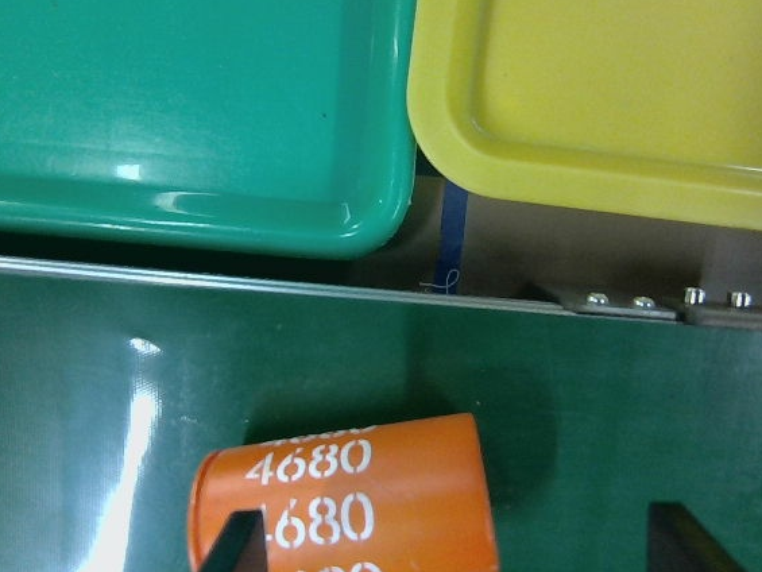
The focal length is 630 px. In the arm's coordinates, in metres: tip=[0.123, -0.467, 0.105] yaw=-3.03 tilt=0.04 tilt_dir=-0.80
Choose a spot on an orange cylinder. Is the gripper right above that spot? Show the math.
Orange cylinder: at (378, 510)
Where the gripper would land: (451, 513)
Gap right in the picture ≈ -0.020 m
Gap up in the picture ≈ 0.000 m
Picture right, in the arm's axes = (cos(yaw), sin(yaw)) = (cos(-3.03), sin(-3.03)) = (-0.994, -0.111)
Picture up, in the arm's axes = (-sin(yaw), cos(yaw)) = (0.111, -0.994)
Move = gap right × picture right + gap up × picture up = -0.020 × (-0.994, -0.111) + 0.000 × (0.111, -0.994) = (0.020, 0.002) m
Target = tip + move = (0.123, -0.467) + (0.020, 0.002) = (0.143, -0.465) m
Length of the move = √(0.020² + 0.002²) = 0.02010 m
Lined up (within 0.02 m)? 0.02010 ≥ 0.02, so no
